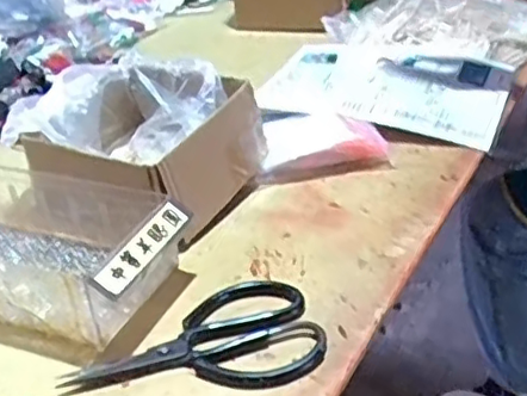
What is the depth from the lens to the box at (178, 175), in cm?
68.9
